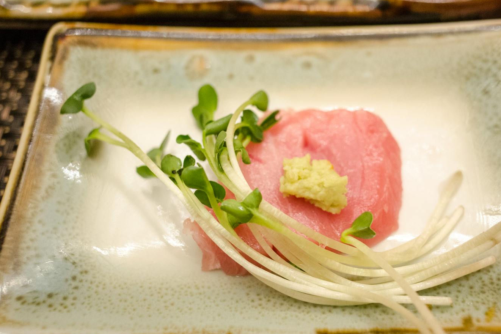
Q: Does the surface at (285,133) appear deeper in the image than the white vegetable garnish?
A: Yes.
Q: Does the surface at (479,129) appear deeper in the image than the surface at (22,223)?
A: Yes.
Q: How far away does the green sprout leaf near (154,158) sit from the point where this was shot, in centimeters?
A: Approximately 13.7 cm.
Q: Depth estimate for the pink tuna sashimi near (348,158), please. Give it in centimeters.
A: Approximately 13.4 cm.
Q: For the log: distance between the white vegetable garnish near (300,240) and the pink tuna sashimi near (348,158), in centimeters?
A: Approximately 2.7 cm.
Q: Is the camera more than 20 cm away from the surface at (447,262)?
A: No.
